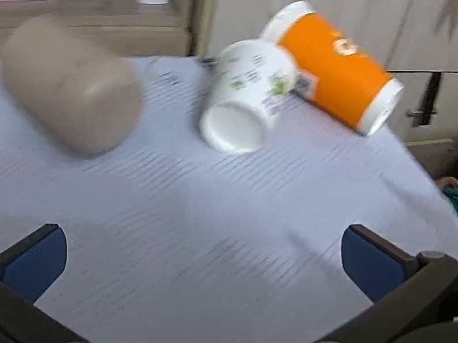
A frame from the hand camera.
Operator: Suppose the robot wants the orange paper cup seen at (339,66) to leave its view as fast as possible. Should it rotate the camera right or left?
Robot: left
Operator: If a visual-servo error is the taupe cup seen at (73,86)'s pixel position minus the orange paper cup seen at (339,66)'s, does the x part of that error point right or left?
Robot: left
Operator: A tool is carried from the taupe cup seen at (73,86) straight over to the white printed cup seen at (246,104). Does it head left or right in the picture?
Robot: right
